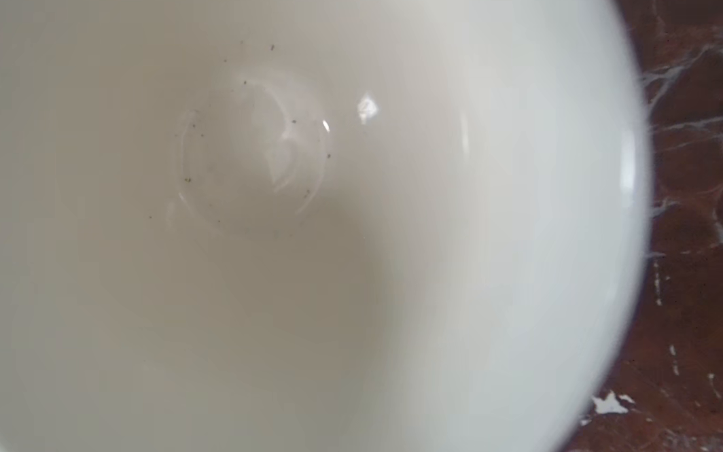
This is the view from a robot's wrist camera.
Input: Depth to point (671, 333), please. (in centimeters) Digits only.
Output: 26.5
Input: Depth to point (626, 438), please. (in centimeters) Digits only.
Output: 25.8
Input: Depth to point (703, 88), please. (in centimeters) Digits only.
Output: 29.1
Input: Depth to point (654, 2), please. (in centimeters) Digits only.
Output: 31.3
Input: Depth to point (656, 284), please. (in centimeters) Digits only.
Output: 27.2
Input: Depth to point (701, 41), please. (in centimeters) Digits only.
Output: 29.9
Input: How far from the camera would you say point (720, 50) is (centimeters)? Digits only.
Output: 29.4
